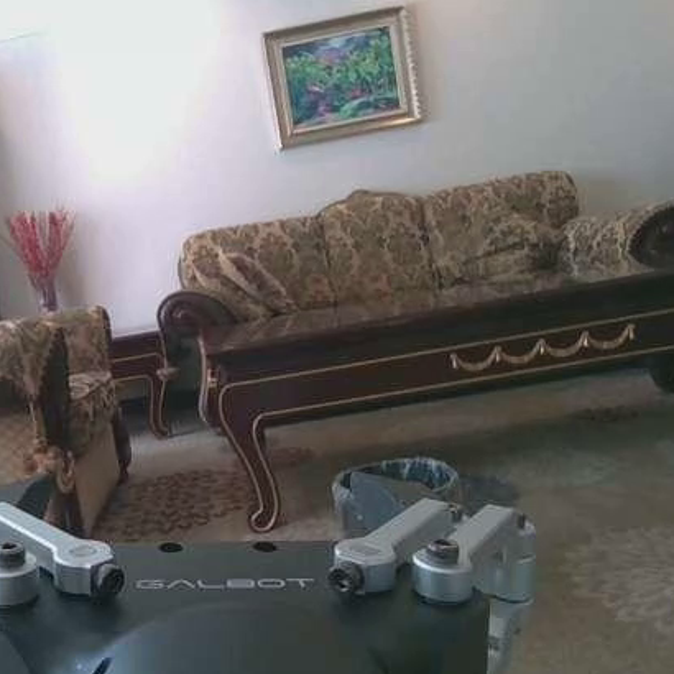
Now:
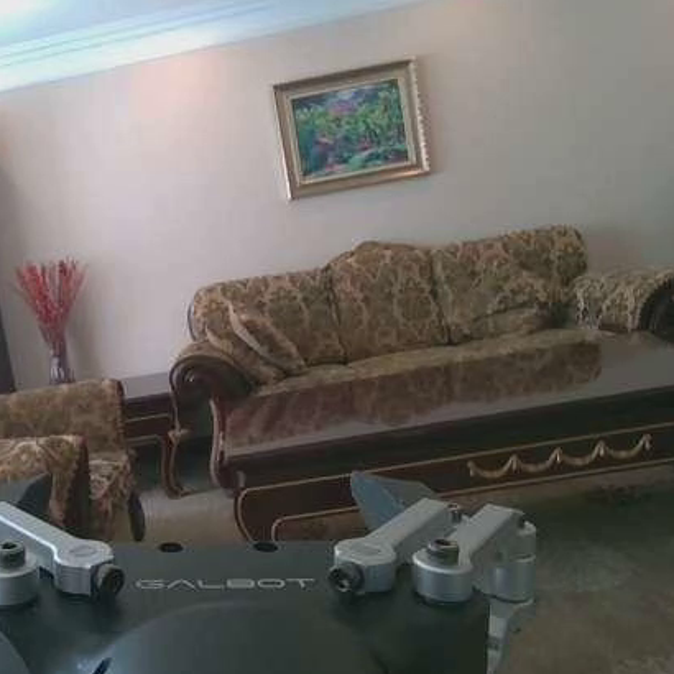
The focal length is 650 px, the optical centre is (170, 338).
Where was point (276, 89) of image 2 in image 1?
[267, 37]
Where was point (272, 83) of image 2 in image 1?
[263, 30]
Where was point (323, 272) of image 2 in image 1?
[313, 219]
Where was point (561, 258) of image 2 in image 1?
[552, 202]
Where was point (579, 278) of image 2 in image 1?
[571, 221]
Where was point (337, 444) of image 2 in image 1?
[318, 335]
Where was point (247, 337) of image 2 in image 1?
[235, 276]
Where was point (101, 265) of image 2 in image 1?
[91, 216]
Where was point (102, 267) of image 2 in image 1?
[92, 217]
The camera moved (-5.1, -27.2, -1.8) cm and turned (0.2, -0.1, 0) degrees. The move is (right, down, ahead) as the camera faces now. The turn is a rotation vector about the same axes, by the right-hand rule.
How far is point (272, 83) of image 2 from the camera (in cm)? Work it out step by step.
Same point in image 1: (263, 30)
Lens distortion: small
With the camera's turn undone = (263, 30) rotated by (-0.2, 0.1, 0) degrees = (264, 33)
Shift in y = 33 - 83 = -50 px
Pixels from centre = 33 - 338 = -305 px
Depth = (focal length × move down - pixels from centre × move ahead) / shift = (650 × (-27.2) - (-305) × (-1.8)) / (-50) = (-17680 - 549) / (-50) = -18229 / (-50) = 364.6 cm
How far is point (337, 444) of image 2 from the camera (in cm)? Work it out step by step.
Same point in image 1: (318, 335)
Lens distortion: small
With the camera's turn undone = (318, 335) rotated by (-0.2, 0.1, 0) degrees = (319, 337)
Shift in y = 337 - 444 = -107 px
Pixels from centre = 337 - 338 = -1 px
Depth = (focal length × move down - pixels from centre × move ahead) / shift = (650 × (-27.2) - (-1) × (-1.8)) / (-107) = (-17680 - 1.8) / (-107) = -17681.8 / (-107) = 165.3 cm
